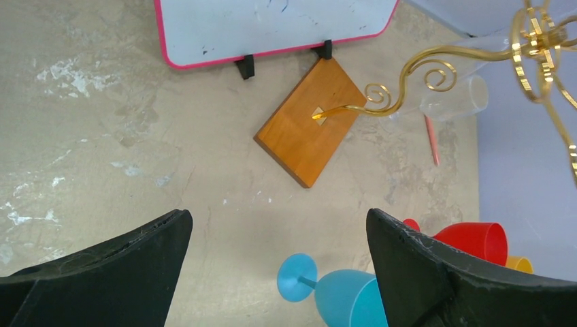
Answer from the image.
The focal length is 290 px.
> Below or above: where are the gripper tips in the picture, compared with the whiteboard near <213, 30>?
In the picture, the gripper tips are below the whiteboard near <213, 30>.
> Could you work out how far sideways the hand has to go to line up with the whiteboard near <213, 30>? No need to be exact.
Maybe 9 cm to the left.
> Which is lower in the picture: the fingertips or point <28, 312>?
Point <28, 312> is lower in the picture.
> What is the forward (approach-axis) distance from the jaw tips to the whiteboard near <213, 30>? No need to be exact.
Looks like 29 cm.
